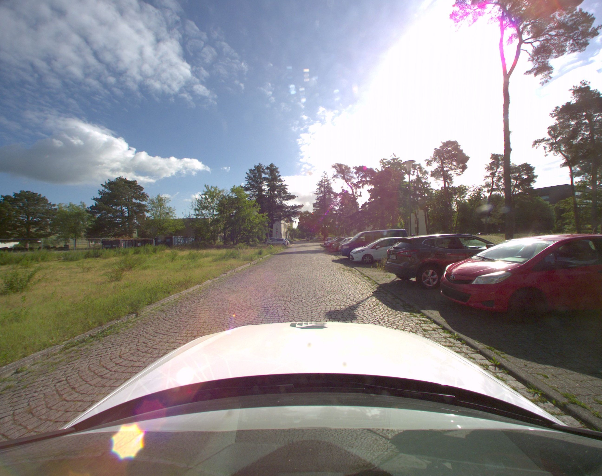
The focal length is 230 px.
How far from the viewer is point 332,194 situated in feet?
260

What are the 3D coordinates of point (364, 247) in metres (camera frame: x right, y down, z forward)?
(3.51, 0.63, 13.44)

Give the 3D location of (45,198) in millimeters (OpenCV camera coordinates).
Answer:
(-76055, -11159, 66062)

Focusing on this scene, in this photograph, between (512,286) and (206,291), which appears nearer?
(512,286)

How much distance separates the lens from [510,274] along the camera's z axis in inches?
159

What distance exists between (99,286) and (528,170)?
75.2m

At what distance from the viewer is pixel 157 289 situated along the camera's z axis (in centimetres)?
634

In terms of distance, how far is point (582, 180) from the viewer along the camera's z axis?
75.5 m

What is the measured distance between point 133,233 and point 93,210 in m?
9.68

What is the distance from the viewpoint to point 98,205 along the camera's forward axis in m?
52.9

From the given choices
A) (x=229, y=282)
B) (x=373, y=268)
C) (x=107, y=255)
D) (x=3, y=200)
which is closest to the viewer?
(x=229, y=282)

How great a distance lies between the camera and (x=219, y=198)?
36446mm

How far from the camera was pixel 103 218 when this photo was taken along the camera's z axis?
54.4 m

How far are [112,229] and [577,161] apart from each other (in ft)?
295

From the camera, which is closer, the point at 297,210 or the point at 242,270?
the point at 242,270

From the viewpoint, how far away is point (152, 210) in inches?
2354

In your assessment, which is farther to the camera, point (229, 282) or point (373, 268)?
point (373, 268)

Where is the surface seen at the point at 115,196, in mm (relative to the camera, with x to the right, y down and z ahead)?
(-48050, -10078, 57163)

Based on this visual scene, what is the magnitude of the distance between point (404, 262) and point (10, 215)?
94571 mm

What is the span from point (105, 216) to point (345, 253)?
65551mm

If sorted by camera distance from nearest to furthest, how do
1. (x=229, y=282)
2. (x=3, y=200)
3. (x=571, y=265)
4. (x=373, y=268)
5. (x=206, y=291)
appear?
1. (x=571, y=265)
2. (x=206, y=291)
3. (x=229, y=282)
4. (x=373, y=268)
5. (x=3, y=200)

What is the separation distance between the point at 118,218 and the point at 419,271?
71272mm

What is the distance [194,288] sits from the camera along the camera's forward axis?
24.0ft
